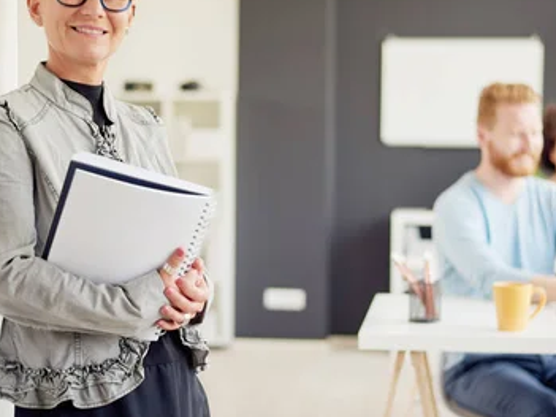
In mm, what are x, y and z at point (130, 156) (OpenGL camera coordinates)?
(-253, 90, -1915)

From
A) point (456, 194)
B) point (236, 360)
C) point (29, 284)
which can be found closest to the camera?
point (29, 284)

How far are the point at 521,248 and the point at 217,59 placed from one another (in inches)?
149

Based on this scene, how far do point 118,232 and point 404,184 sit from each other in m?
5.35

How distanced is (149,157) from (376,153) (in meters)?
5.03

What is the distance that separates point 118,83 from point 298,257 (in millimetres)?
1530

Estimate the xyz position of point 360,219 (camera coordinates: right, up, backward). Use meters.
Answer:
(0.51, -0.07, -6.96)

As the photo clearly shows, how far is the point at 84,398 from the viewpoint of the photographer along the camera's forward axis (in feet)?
5.68

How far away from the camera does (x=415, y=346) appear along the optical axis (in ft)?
8.70

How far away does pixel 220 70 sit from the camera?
22.1 ft

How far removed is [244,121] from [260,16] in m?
0.63

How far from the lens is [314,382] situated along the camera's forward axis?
562 centimetres

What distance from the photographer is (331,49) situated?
6.85 meters

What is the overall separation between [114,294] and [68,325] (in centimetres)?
8

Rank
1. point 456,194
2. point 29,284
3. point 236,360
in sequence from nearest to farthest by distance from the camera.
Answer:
1. point 29,284
2. point 456,194
3. point 236,360

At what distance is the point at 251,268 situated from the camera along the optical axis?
6.73m

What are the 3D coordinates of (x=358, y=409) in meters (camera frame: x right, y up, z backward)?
(0.36, -0.91, -5.05)

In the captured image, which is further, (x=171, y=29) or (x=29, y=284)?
(x=171, y=29)

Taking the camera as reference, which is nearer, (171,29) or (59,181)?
(59,181)

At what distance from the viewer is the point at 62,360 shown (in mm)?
1734

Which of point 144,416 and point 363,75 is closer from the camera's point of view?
point 144,416

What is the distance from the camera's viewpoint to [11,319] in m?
1.70

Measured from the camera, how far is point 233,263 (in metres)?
6.71
